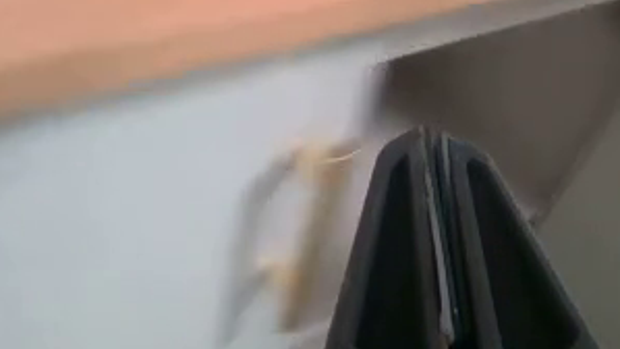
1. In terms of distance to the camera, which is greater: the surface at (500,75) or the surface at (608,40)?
The surface at (500,75)
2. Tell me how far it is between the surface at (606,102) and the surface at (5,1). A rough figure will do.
Roughly 55 cm
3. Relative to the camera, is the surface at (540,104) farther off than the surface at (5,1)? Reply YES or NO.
YES
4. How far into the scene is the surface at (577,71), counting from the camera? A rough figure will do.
Roughly 63 cm
